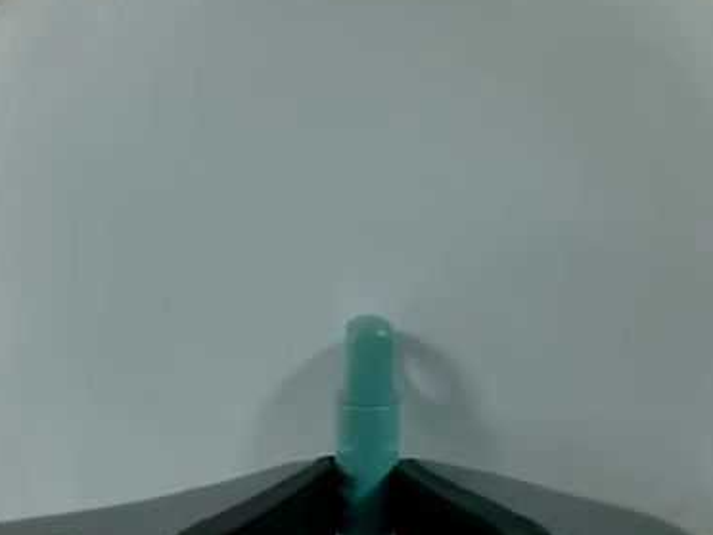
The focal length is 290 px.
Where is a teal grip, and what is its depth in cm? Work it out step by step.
Pixel: (368, 405)
Edges: (335, 455), (397, 455)
Size in the image = 397 - 335 = 62 px
Actual size: about 2.2 cm
Distance = focal length * actual size / size in the image = 290 * 2.2 / 62 = 10.3 cm
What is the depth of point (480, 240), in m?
0.112
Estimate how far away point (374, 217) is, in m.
0.115
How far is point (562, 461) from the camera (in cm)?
11.0
